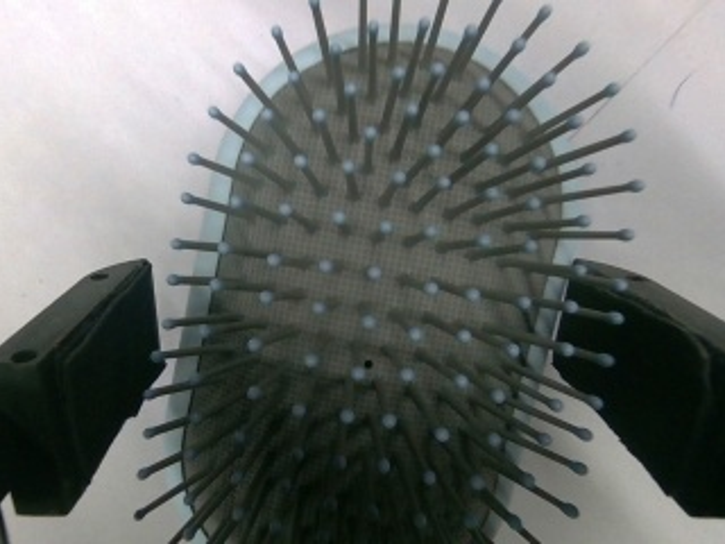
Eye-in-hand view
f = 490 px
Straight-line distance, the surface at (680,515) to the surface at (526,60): 111 millimetres.
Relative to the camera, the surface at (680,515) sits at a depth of 123 millimetres.
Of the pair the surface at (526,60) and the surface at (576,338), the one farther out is the surface at (526,60).
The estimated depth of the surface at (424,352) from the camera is 85 millimetres.
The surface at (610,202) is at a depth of 116 millimetres.
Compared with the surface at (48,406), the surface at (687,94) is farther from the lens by 58 millimetres.
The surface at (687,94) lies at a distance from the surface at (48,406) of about 136 millimetres.
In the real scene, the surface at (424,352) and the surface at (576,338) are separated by 26 millimetres, point to point.
